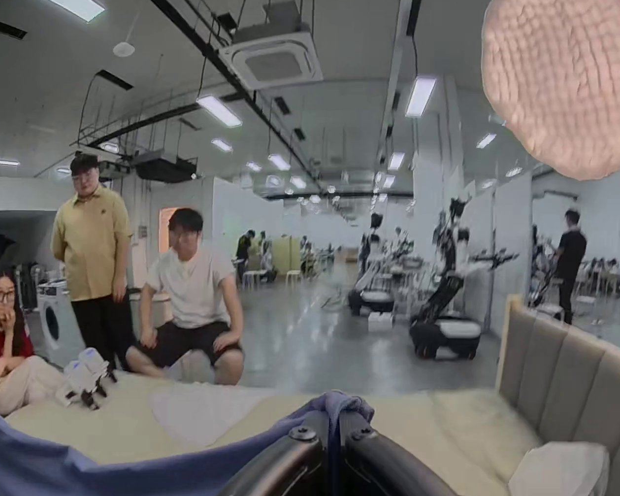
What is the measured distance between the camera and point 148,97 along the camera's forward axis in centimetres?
525.6

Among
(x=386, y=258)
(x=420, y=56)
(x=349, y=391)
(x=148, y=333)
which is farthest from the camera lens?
(x=420, y=56)

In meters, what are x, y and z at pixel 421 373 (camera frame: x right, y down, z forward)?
(0.947, 1.049, 2.081)

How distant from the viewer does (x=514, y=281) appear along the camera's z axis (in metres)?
2.320

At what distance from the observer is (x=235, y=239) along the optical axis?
7822 mm

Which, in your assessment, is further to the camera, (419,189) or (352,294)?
(419,189)

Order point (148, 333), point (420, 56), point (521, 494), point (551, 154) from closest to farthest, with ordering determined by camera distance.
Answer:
point (521, 494)
point (551, 154)
point (148, 333)
point (420, 56)

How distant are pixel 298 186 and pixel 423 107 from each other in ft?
14.912

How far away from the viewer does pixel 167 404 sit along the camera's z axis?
0.882 meters

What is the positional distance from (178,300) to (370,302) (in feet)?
9.494

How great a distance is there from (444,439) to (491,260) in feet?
6.713

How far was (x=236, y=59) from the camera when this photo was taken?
281.4 cm

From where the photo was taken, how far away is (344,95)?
245.53 inches

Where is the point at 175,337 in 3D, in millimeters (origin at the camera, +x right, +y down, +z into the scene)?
(-823, 504, 1514)

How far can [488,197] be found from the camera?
10.090 feet

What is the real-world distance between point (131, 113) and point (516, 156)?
959.0 centimetres

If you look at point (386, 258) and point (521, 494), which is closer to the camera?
point (521, 494)

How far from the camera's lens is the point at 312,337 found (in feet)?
10.504

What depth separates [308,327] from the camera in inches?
141.36

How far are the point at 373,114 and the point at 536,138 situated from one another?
6539 mm

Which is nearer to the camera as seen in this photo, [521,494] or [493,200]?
[521,494]

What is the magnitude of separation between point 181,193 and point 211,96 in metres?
3.995

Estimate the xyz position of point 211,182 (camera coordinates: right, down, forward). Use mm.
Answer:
(-2625, -1780, 7168)
